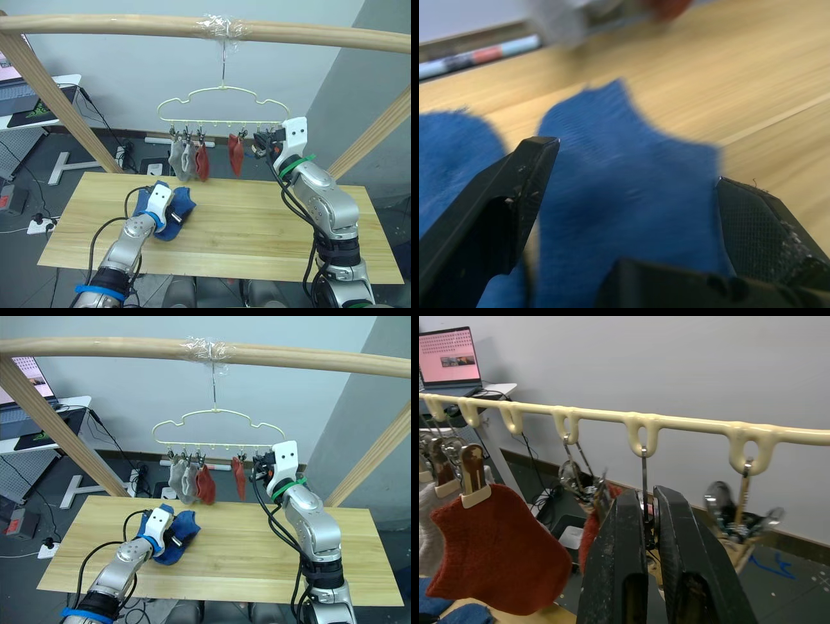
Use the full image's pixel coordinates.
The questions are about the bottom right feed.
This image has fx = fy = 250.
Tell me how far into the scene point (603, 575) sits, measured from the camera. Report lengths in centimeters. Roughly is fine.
6
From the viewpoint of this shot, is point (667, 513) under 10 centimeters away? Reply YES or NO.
YES.
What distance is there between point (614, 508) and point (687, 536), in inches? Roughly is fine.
1
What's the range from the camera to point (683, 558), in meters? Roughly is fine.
0.06
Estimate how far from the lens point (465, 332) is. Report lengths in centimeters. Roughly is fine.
100
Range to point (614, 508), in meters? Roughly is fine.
0.08
